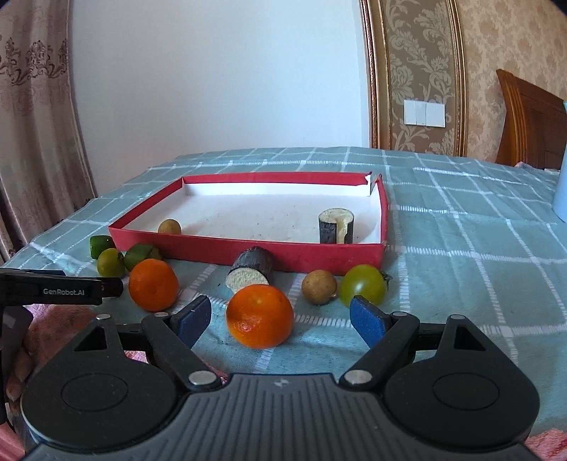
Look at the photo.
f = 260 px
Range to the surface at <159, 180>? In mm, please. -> 570
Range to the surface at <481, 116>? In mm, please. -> 786
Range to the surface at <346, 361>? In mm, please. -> 152
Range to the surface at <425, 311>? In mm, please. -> 176
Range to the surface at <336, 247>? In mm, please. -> 209
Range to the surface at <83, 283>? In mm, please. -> 154
